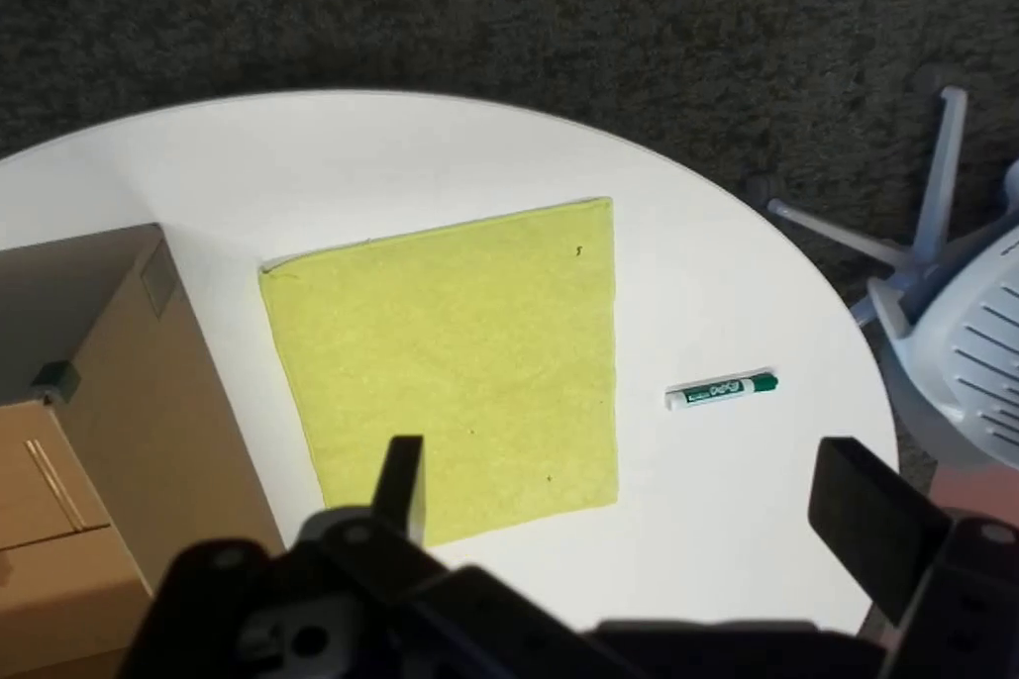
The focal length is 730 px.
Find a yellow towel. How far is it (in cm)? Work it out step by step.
Location: (444, 325)
Edge pixels: (299, 413), (613, 351)
Span in the image = √((613 − 299)² + (413 − 351)²) = 320 px
True span ≈ 31.0 cm
Distance from the camera = focal length × true span ÷ span in the image = 730 × 31.0 ÷ 320 = 70.7 cm
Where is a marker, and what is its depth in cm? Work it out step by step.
Location: (721, 389)
Edge pixels: (665, 400), (776, 378)
Span in the image = √((776 − 665)² + (400 − 378)²) = 113 px
True span ≈ 12.2 cm
Distance from the camera = focal length × true span ÷ span in the image = 730 × 12.2 ÷ 113 = 78.8 cm
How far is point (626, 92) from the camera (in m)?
1.30
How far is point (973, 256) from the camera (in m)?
1.14
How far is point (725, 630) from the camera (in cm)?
9.7
